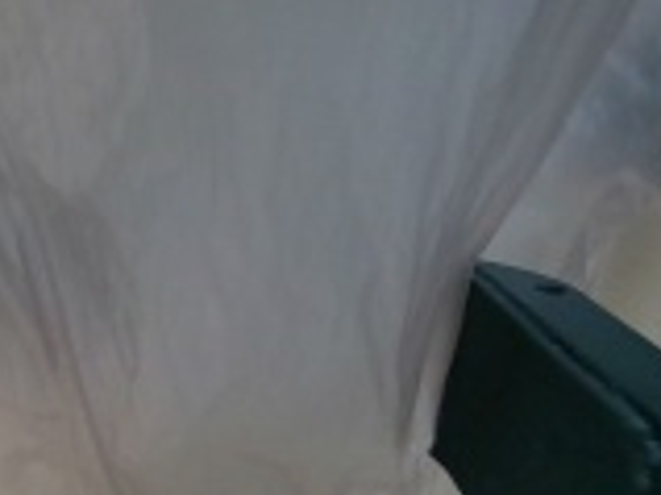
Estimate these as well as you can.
Tell me if the spot at (563, 189) is beyond 30 cm from the camera.
Answer:
No.
Is the separation between the spot at (621, 397) and the camera under 5 cm?
Answer:
No.
please estimate depth for the spot at (521, 326)
Measure in cm.
Answer:
Depth: 9.9 cm.
need distance the spot at (621, 85) to the spot at (592, 343)
Measure in cm.
Answer:
Roughly 5.3 cm in a straight line.
Which one is more distant from the lens: the spot at (467, 376) or the spot at (621, 85)?
Answer:
Farther: the spot at (621, 85)
